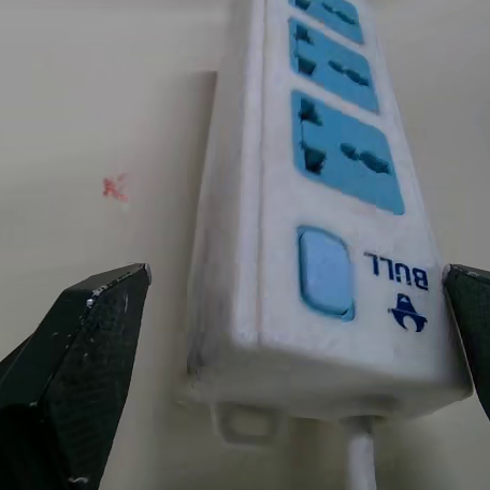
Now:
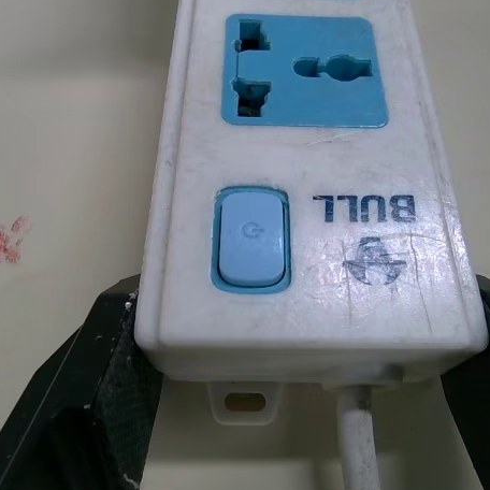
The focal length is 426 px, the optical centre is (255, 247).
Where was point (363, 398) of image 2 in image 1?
on the gripper
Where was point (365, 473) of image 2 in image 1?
moved
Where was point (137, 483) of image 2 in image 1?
on the gripper
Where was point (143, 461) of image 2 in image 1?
on the gripper
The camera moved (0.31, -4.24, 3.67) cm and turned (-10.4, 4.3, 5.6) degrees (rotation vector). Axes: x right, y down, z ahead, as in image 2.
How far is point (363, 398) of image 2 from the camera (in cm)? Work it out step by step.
Same point in image 1: it moves with the camera, so can't triangulate
Estimated depth: about 7.8 cm
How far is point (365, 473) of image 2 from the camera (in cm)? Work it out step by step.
Same point in image 1: it moved, so can't triangulate
Estimated depth: about 7.3 cm
